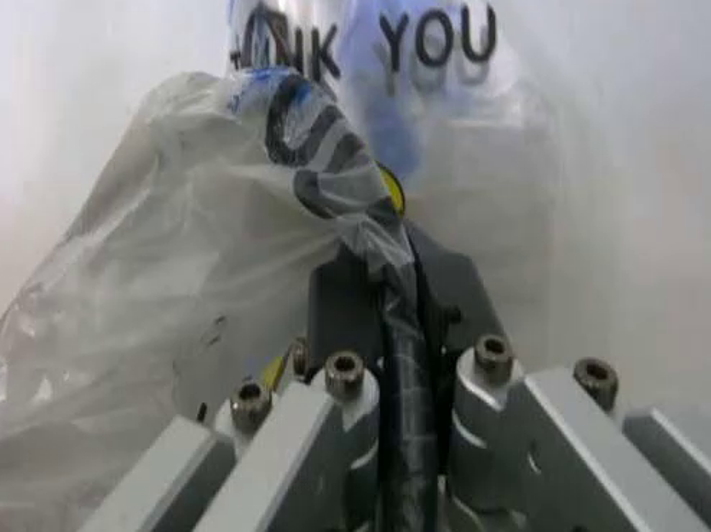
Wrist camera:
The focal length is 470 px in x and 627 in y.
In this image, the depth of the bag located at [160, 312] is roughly 156 millimetres.
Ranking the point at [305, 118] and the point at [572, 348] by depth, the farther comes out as the point at [572, 348].
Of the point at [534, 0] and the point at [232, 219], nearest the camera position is the point at [232, 219].
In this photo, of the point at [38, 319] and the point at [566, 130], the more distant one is the point at [566, 130].
